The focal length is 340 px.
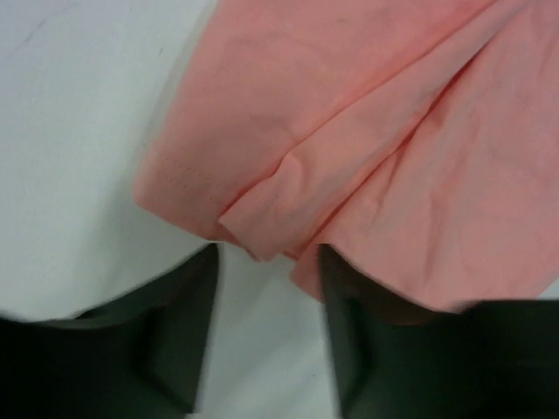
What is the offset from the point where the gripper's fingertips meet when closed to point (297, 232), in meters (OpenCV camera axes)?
(0.012, -0.008, -0.006)

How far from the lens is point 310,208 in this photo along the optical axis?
0.139 m

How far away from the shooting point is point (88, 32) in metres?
0.121

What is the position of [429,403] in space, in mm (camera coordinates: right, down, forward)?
(19, 25, 44)

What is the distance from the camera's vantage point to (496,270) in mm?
185

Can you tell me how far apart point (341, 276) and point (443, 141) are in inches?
3.45

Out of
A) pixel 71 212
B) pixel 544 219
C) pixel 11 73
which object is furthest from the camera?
pixel 544 219

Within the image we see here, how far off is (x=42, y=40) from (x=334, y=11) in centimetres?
10.7

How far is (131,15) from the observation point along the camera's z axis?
12.0 cm

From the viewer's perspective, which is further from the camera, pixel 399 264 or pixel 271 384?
pixel 271 384

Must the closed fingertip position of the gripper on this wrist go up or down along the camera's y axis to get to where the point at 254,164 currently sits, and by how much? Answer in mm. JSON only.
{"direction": "up", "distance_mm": 36}

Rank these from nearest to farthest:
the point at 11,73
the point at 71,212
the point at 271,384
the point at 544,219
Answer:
the point at 11,73, the point at 71,212, the point at 544,219, the point at 271,384

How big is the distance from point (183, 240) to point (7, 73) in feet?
0.305

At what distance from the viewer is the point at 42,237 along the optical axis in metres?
0.152

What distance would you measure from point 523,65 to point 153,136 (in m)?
0.155

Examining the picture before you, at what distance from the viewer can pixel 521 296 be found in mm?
193

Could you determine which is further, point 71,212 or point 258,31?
point 71,212

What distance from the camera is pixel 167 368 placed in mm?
78

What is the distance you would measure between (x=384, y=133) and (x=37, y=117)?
0.138 meters

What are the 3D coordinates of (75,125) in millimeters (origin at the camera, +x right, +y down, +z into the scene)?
(-83, -35, 134)

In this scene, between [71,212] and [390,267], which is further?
[390,267]

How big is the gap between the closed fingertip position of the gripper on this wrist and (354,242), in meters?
0.041

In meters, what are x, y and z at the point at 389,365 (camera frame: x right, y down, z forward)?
(0.017, 0.024, 0.053)

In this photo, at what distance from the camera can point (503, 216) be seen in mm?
170

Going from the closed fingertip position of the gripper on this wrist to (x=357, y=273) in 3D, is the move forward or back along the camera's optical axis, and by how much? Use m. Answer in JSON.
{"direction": "back", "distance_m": 0.047}

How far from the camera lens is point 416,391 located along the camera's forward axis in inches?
1.89

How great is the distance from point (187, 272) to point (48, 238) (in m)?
0.092
